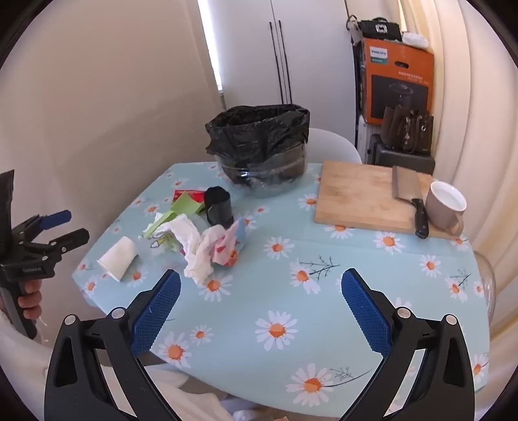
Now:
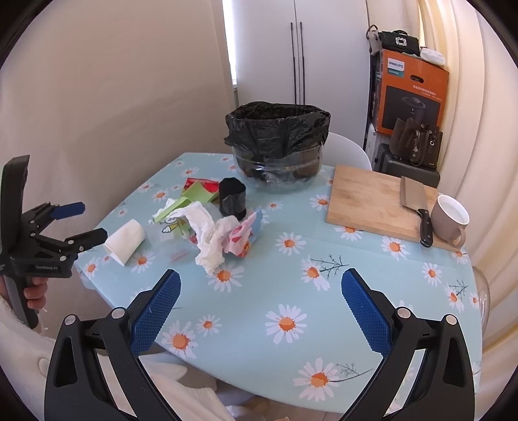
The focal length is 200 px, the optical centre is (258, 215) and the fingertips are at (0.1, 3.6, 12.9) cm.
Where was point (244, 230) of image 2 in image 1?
[228, 239]
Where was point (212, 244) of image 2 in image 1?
[198, 256]
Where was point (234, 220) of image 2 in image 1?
[220, 229]
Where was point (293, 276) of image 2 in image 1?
[282, 281]
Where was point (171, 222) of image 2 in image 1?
[159, 237]
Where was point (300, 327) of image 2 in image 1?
[291, 332]
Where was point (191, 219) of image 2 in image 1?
[176, 233]
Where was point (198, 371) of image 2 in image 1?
[195, 380]
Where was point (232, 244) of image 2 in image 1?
[217, 254]
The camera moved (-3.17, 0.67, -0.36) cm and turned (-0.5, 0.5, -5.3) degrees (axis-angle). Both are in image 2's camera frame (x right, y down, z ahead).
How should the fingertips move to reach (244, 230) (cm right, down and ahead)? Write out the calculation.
Same point in image 1: (228, 239)
Lens distortion: small
Without the rotation = (228, 239) rotated by (0.5, -0.5, 5.3) degrees = (224, 234)
Parallax in x = 224 - 244 = -20 px
Pixels from centre = 224 - 258 = -34 px
Depth = (focal length · move right - pixels from centre · move ahead) / parallax = (200 · (-3.17) - (-34) · (-0.36)) / (-20) = (-634 - 12.24) / (-20) = -646.24 / (-20) = 32.3 cm
Right of the camera = (x - centre x) · depth / focal length = (244 - 258) · 32.3 / 200 = -2.3 cm
Down from the camera = (y - centre y) · depth / focal length = (230 - 215) · 32.3 / 200 = 2.4 cm
From the fingertips = (right, down, depth) - fingertips = (-2.3, 2.4, 32.3) - (0.1, 3.6, 12.9) = (-2.4, -1.2, 19.4) cm
Between the fingers? no
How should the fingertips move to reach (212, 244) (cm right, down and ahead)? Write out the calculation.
Same point in image 1: (198, 256)
Lens distortion: too large to triangulate
Depth ≈ 31.9 cm
Right of the camera ≈ -7.5 cm
Down from the camera ≈ 4.8 cm
From the fingertips = (right, down, depth) - fingertips = (-7.5, 4.8, 31.9) - (0.1, 3.6, 12.9) = (-7.6, 1.2, 19.0) cm
Between the fingers? no
